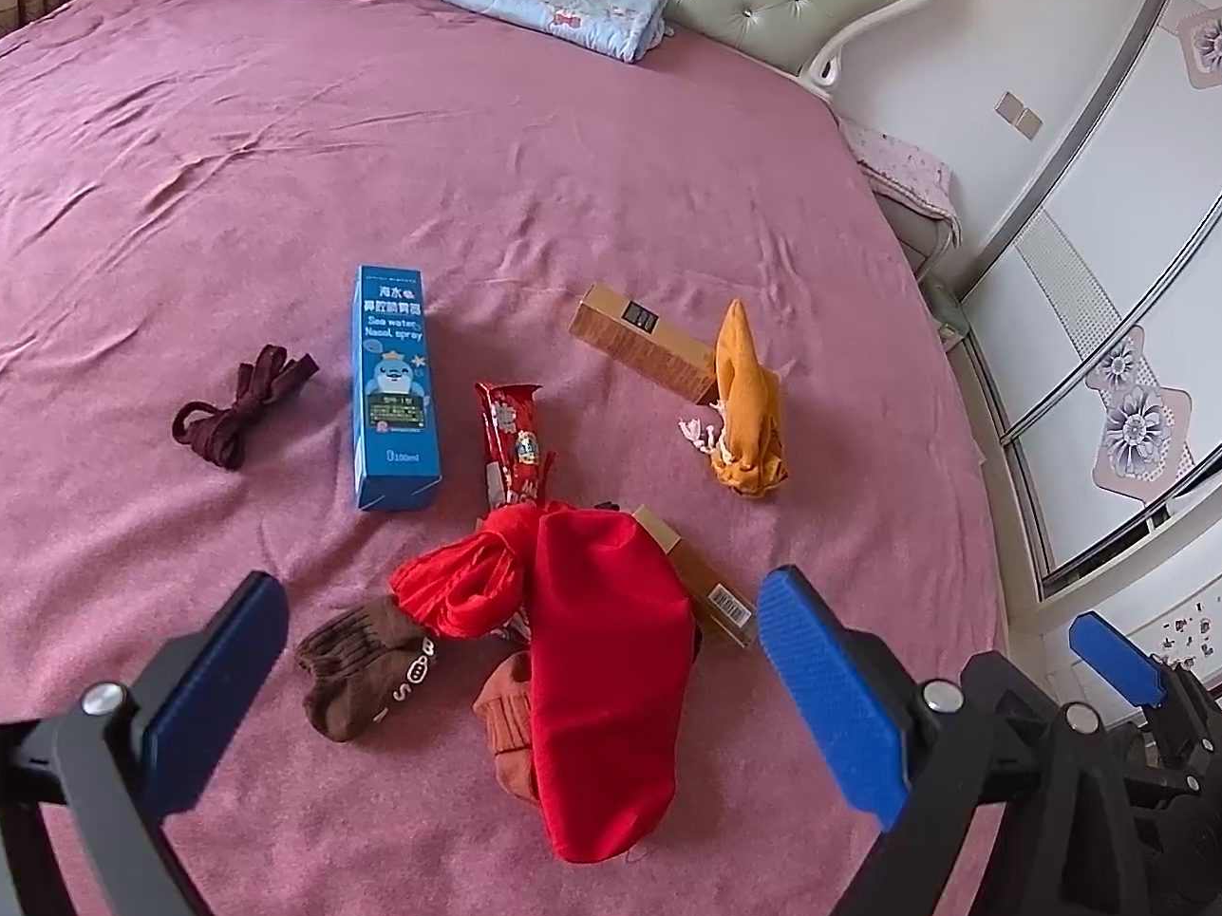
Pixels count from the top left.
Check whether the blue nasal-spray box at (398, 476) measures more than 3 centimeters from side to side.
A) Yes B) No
A)
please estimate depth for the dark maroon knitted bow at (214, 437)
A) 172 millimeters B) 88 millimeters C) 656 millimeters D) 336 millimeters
D)
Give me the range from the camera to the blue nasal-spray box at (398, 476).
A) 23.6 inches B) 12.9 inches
B)
